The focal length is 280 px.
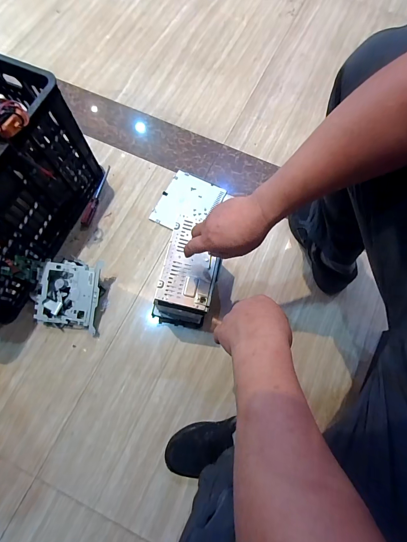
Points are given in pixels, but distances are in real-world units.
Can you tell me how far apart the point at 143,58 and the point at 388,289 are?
1060mm

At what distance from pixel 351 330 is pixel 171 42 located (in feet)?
3.61

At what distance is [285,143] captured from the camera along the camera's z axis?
86.0cm

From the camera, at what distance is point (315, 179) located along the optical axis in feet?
1.06

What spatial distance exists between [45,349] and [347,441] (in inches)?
26.74

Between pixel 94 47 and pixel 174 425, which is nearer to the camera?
pixel 174 425

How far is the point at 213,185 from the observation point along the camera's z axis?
0.83m

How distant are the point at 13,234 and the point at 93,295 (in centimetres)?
21.1

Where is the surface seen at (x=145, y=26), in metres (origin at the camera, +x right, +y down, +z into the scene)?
(-0.201, -0.867, 1.032)

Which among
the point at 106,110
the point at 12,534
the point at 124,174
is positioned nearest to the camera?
the point at 12,534

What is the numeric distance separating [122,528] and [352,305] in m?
0.72

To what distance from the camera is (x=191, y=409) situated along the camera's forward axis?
25.64 inches

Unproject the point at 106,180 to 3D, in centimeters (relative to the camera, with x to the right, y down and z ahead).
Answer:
(-28.0, -26.3, 84.5)

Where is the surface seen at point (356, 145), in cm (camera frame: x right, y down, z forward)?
(16.0, -13.0, 28.7)

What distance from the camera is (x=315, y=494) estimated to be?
0.551 feet

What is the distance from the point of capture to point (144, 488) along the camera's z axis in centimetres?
61.1

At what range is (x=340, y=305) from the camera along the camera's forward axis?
2.287 ft

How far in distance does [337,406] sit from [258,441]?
0.54 meters

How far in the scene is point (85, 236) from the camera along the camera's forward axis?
791mm

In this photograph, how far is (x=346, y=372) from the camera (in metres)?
0.65

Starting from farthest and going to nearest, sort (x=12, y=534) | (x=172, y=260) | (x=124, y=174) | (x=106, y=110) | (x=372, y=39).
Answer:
(x=106, y=110) > (x=124, y=174) > (x=12, y=534) > (x=172, y=260) > (x=372, y=39)

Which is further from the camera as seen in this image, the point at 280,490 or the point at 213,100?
the point at 213,100
